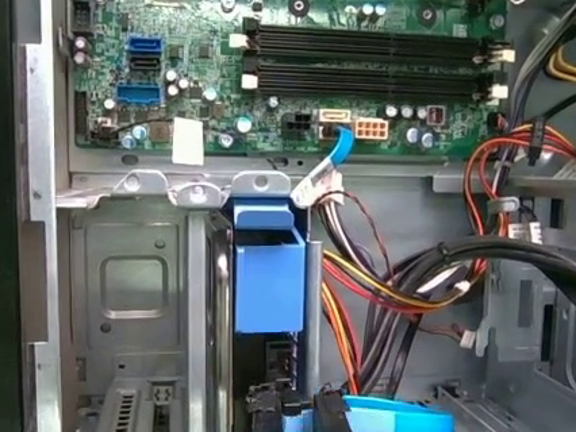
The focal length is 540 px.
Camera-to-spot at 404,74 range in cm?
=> 30
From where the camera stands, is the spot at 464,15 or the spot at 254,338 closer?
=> spot at 254,338
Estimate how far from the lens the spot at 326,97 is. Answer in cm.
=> 30
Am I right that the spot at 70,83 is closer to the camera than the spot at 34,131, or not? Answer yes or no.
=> no
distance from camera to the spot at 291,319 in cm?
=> 16
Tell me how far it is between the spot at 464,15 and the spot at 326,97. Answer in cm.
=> 10
